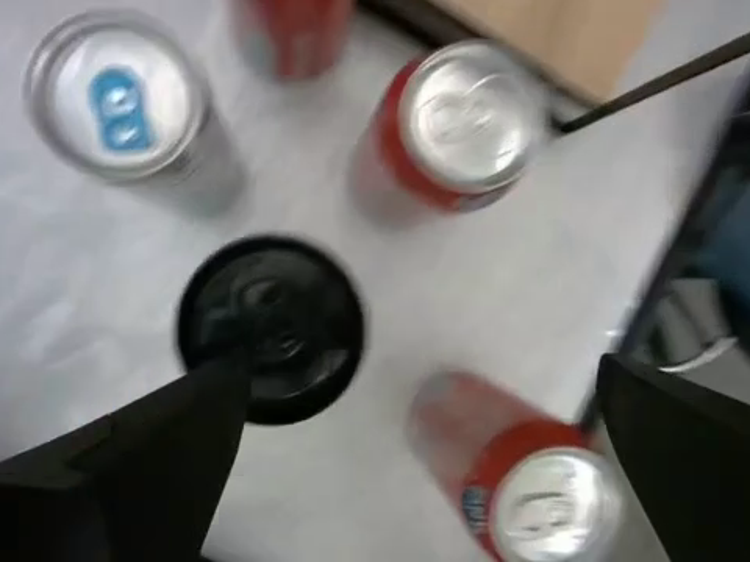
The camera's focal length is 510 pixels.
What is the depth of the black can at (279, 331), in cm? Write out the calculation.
True size ≈ 6.0 cm
Opposite edges: (201, 267), (346, 386)
Size in the image = √((346 - 201)² + (386 - 267)²) = 188 px
Depth = focal length × true size / size in the image = 510 × 6.0 / 188 = 16.3 cm
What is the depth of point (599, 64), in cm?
28.3
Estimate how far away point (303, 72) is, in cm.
29.0
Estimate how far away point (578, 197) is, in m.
0.336
